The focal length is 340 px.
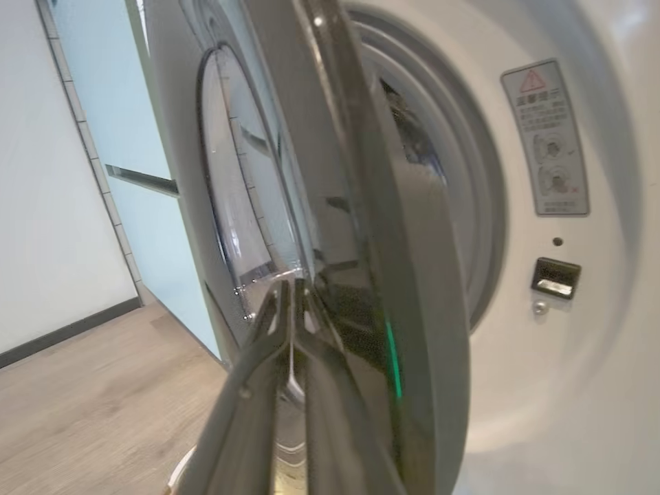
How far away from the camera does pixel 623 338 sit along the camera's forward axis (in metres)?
0.196

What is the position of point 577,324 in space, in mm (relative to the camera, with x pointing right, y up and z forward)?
(146, -46, 210)

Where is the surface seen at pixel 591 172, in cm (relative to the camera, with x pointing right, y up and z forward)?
(13.0, 3.7, 18.3)

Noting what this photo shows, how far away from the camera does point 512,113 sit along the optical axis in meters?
0.199

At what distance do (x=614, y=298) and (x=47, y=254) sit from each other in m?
1.381

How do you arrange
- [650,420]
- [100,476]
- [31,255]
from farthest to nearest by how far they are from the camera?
[31,255] → [100,476] → [650,420]

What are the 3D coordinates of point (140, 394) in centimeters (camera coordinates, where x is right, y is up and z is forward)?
(-48.9, -37.6, 79.2)

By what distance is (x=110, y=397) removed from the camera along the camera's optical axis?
0.791 m

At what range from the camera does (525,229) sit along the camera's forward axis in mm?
216

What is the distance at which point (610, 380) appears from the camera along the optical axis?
0.208m

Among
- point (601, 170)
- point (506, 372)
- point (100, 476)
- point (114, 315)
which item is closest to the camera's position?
point (601, 170)

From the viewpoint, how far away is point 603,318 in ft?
0.653

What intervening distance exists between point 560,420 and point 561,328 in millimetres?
74

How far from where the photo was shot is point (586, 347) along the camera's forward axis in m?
0.210

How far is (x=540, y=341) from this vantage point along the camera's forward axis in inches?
9.01

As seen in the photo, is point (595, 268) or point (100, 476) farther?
point (100, 476)

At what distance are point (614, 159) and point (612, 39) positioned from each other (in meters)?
0.052

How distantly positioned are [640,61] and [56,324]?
4.698 feet

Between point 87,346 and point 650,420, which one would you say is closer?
point 650,420

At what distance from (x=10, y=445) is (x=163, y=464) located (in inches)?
16.55

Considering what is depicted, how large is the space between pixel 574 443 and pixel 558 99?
22.3 cm

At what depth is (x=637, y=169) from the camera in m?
0.168

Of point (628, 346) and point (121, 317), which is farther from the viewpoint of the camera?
point (121, 317)
